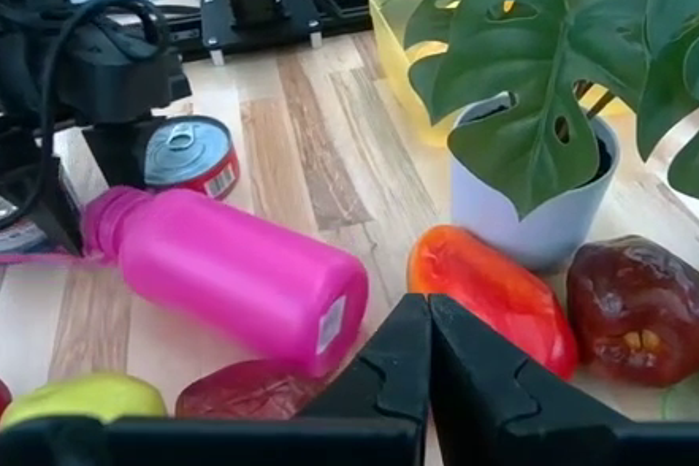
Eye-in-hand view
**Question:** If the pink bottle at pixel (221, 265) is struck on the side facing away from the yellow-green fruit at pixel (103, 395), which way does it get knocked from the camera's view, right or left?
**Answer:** left

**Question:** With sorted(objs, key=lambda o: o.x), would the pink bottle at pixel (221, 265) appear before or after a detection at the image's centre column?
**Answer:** before

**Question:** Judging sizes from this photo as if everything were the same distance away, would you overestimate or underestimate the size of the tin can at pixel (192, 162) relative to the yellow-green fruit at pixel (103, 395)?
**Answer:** underestimate

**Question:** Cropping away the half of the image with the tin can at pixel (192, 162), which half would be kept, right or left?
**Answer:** right

